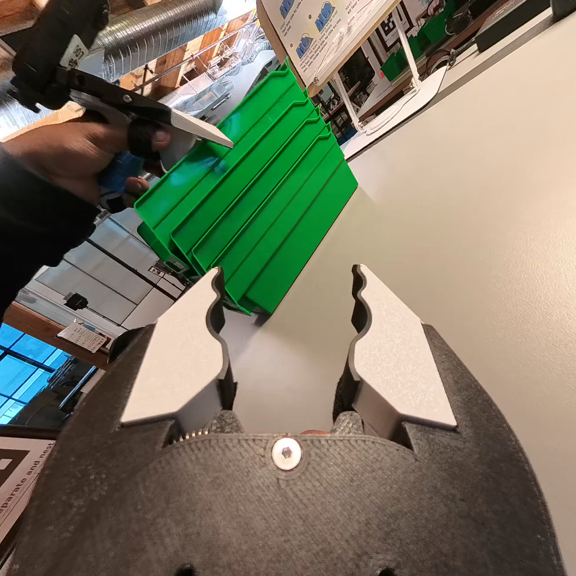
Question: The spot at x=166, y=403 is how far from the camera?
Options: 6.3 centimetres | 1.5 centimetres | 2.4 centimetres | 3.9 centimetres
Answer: 6.3 centimetres

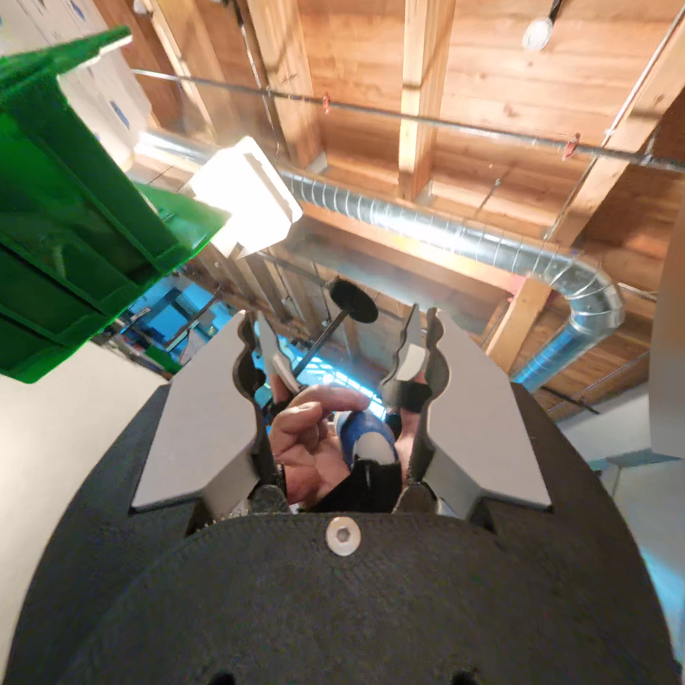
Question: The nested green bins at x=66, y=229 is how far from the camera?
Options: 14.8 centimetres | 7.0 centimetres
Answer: 14.8 centimetres

